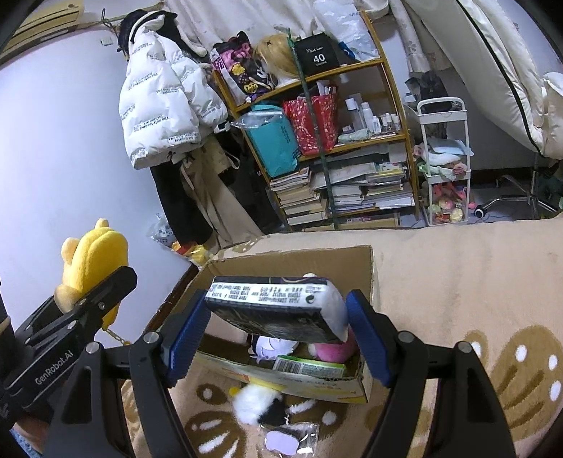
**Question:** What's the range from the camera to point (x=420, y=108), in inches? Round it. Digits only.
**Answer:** 22

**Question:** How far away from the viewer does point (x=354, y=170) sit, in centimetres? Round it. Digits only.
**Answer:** 94

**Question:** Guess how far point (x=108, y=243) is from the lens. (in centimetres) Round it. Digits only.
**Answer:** 12

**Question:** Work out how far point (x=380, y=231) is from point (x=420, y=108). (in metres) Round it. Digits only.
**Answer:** 0.50

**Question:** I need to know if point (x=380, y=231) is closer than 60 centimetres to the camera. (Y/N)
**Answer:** Y.

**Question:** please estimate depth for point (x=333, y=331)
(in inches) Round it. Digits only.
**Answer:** 3

